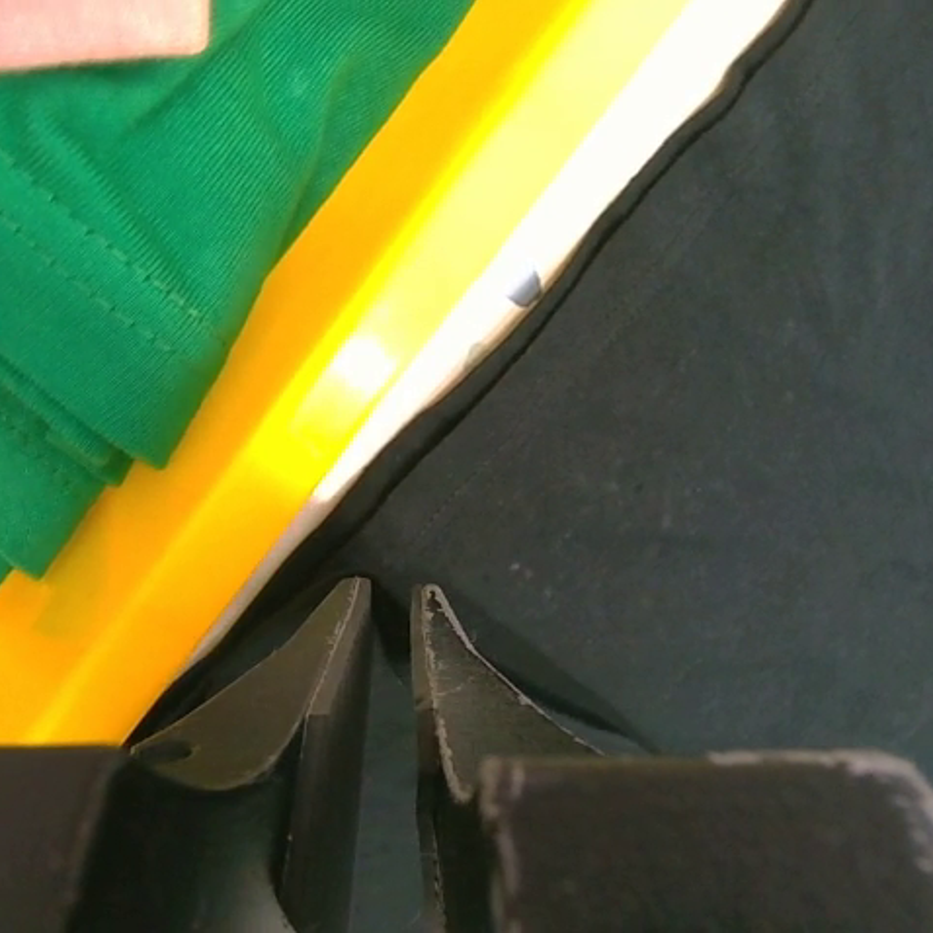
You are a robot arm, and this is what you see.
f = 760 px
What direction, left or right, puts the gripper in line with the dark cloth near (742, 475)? Right.
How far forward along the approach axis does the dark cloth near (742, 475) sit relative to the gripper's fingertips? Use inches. About 2.5 in.
